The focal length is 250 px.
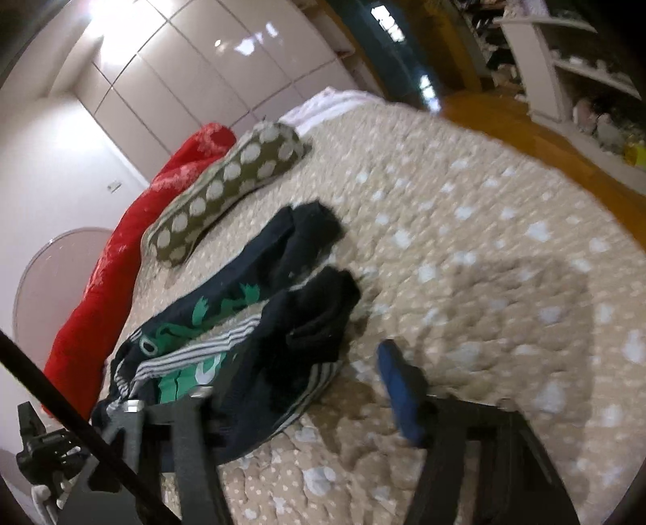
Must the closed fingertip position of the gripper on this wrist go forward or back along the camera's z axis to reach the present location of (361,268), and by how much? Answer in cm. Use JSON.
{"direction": "forward", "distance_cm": 4.3}

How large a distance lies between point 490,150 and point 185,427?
284 mm

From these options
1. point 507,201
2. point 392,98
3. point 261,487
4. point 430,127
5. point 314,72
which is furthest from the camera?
point 392,98

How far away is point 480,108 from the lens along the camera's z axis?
1242mm

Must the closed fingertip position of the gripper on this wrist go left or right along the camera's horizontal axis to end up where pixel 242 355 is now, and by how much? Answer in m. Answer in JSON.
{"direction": "left", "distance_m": 0.032}

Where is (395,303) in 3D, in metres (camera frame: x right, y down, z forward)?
(0.045, 0.015, 0.141)

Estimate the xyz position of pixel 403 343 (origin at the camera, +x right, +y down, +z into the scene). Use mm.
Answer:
(44, 35, 123)

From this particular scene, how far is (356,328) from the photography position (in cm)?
14.6

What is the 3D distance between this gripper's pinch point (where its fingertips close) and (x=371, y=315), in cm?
3.7

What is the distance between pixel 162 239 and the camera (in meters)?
0.439

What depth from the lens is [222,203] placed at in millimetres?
448

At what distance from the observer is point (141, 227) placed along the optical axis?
64.3cm

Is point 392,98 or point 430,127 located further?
point 392,98

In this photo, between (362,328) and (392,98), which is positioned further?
(392,98)

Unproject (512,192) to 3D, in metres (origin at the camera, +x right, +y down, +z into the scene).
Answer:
(0.141, -0.063, 0.132)

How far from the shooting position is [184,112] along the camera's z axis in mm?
1583

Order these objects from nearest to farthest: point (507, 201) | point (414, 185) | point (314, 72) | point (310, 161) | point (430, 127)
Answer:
point (507, 201), point (414, 185), point (430, 127), point (310, 161), point (314, 72)

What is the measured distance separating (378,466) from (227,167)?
484 millimetres

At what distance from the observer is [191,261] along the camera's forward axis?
1.389 feet

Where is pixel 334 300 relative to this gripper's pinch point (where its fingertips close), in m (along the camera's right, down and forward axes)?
(0.007, -0.024, 0.007)

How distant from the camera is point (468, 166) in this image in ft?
0.552

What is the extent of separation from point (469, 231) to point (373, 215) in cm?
8.1

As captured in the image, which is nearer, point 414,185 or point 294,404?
point 294,404

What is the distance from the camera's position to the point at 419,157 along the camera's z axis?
207mm

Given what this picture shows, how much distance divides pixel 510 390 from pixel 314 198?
26.3 cm

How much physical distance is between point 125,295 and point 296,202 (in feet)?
1.980

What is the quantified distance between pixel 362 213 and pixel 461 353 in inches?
5.53
